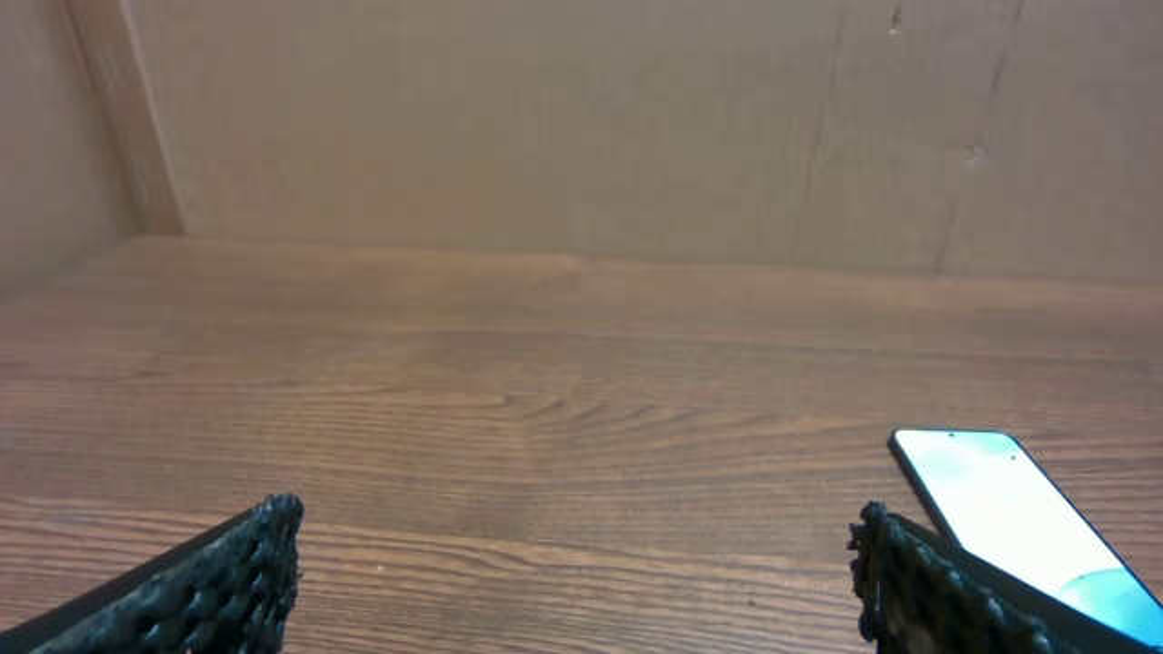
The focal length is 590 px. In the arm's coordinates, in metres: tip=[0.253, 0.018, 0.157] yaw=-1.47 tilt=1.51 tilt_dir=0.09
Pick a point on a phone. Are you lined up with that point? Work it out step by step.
Phone: at (994, 502)
Where the gripper would land if lowered straight down: below the picture
Gap right in the picture: about 0.228 m
Gap up in the picture: about 0.162 m
Picture right, in the arm's axes = (cos(yaw), sin(yaw)) = (cos(-1.47), sin(-1.47)) = (0.101, -0.995)
Picture up, in the arm's axes = (-sin(yaw), cos(yaw)) = (0.995, 0.101)
Move = gap right * picture right + gap up * picture up = 0.228 * (0.101, -0.995) + 0.162 * (0.995, 0.101) = (0.184, -0.210) m
New position = tip + move = (0.253, 0.018) + (0.184, -0.210) = (0.437, -0.192) m
Length of the move = sqrt(0.184^2 + (-0.210)^2) = 0.279 m
Lined up (within 0.02 m)? 0.279 >= 0.02, so no
